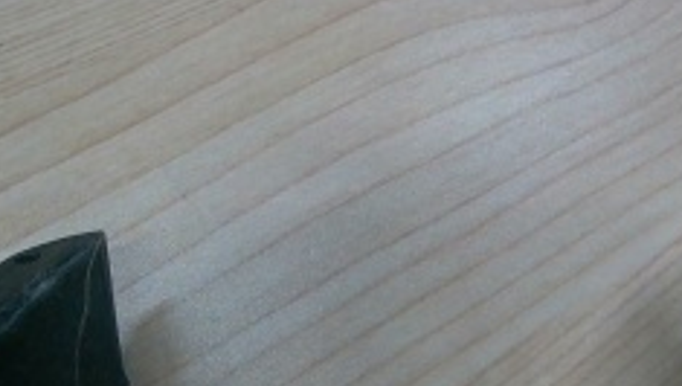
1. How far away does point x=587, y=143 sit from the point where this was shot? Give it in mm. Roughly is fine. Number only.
117
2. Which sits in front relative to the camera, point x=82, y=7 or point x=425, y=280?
point x=425, y=280
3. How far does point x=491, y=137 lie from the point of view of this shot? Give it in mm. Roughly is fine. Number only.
118
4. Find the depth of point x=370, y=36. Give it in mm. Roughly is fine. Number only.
130
